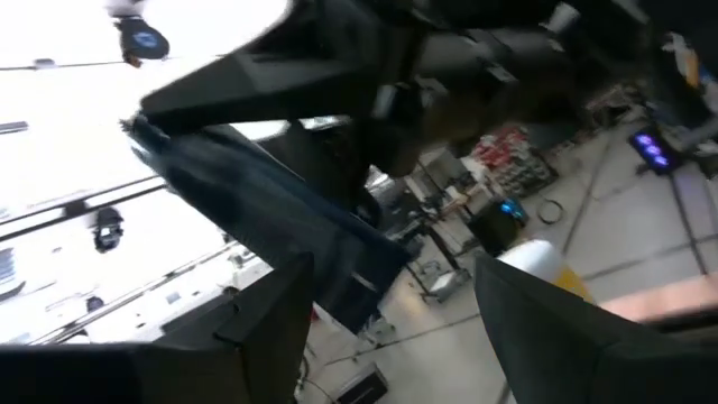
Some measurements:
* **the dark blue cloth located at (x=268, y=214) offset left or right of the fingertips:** Left by 40mm
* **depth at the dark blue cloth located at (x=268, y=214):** 117mm
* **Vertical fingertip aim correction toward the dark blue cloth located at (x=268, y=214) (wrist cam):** Up
